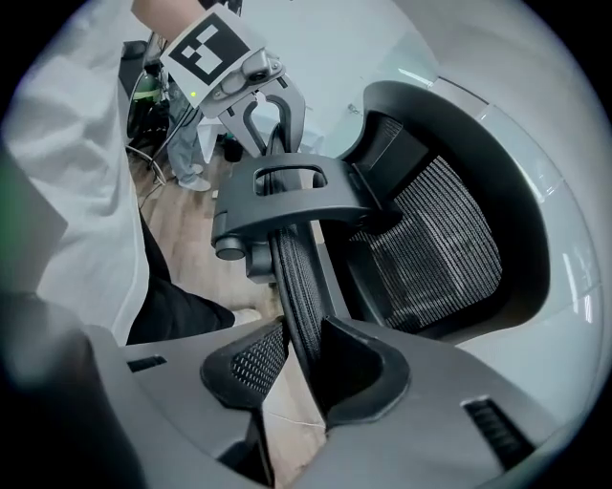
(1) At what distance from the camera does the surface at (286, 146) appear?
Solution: Estimated at 6.8 in.
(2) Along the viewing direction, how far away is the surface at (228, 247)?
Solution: About 3.8 in from the camera.
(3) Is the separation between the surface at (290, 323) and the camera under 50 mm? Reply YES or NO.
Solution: NO
